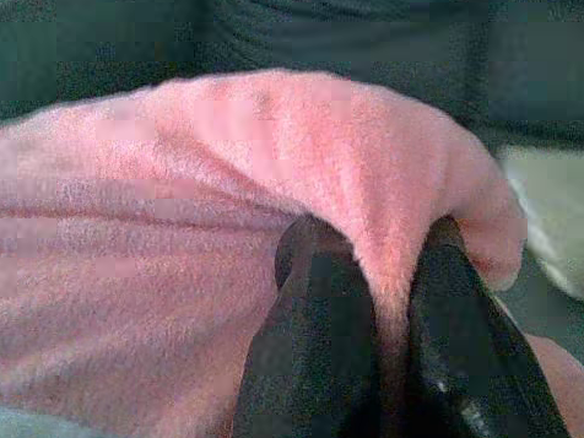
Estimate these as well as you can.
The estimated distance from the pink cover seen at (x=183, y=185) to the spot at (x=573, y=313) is 44.0 cm.
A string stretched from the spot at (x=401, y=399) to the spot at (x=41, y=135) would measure 11.6 cm.
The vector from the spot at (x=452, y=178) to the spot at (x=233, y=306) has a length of 4.8 cm.
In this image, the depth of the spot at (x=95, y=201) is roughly 11.2 cm.
